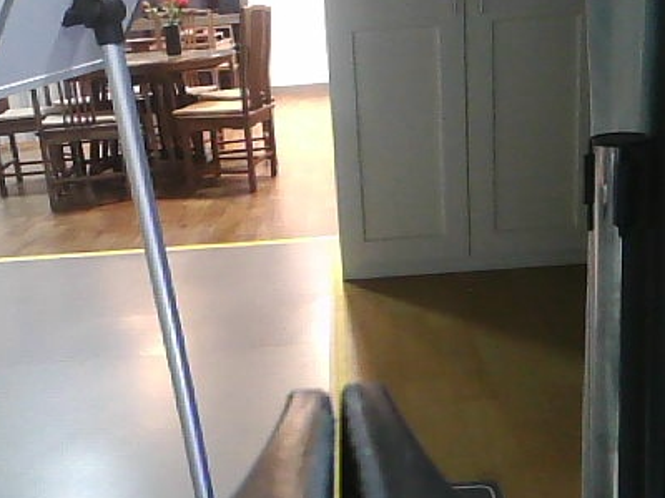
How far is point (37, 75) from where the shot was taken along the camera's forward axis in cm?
85.9

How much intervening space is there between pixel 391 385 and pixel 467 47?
1246mm

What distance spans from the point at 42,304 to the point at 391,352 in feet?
4.71

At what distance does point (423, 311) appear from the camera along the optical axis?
2.71 m

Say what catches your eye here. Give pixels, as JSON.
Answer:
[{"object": "dining table", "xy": [162, 68]}]

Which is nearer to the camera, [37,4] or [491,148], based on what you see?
[37,4]

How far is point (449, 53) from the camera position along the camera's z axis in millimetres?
2817

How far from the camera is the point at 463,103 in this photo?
113.22 inches

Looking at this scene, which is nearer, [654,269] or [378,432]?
[378,432]

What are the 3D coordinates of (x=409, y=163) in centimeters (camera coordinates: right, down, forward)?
(27.6, -30.9, 295.1)

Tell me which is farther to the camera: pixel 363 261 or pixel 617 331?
pixel 363 261

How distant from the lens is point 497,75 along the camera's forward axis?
2845 millimetres

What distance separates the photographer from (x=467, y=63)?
282.8 centimetres

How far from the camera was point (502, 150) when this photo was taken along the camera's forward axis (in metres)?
2.94

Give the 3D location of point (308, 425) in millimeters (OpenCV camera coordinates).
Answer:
(-3, 22, 103)

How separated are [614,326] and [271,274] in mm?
2349

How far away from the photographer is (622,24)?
102.0 centimetres

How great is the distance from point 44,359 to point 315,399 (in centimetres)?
269.2
